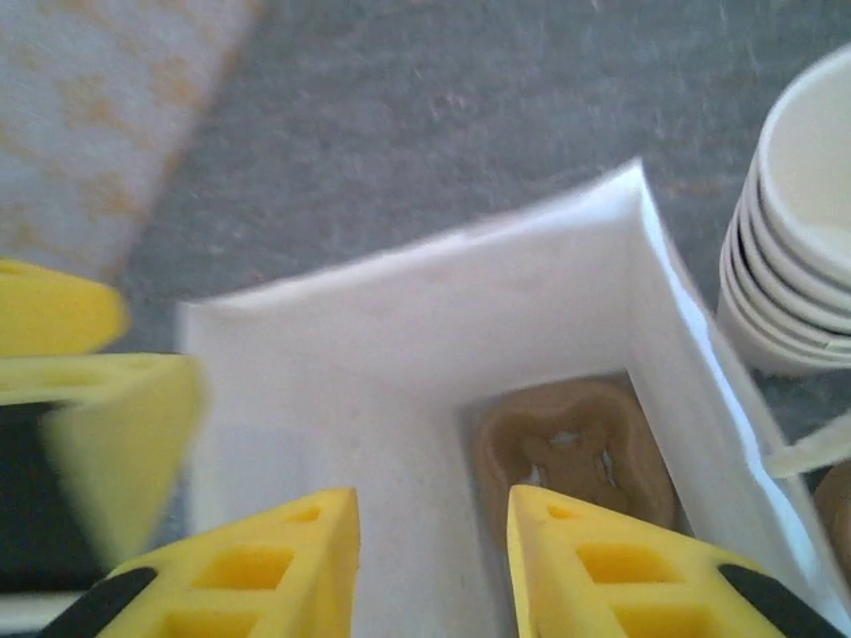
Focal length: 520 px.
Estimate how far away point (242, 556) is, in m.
0.070
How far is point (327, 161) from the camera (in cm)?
49.3
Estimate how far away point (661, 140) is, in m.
0.386
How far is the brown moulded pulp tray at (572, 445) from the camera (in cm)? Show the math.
Physical size ≈ 10.6 cm
Opposite edges: (474, 474), (657, 449)
Size in the image = sqrt((657 - 474)^2 + (474 - 449)^2) = 185 px
Depth = focal length * physical size / size in the image = 520 * 10.6 / 185 = 29.8 cm
